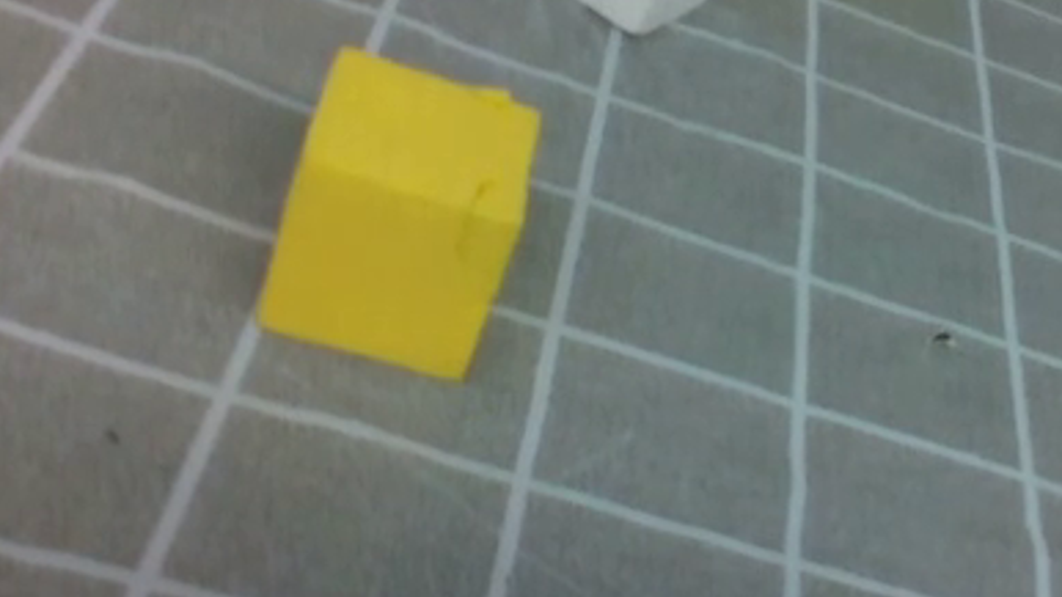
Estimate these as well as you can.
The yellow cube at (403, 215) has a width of 34 millimetres.
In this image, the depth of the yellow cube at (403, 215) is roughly 254 millimetres.
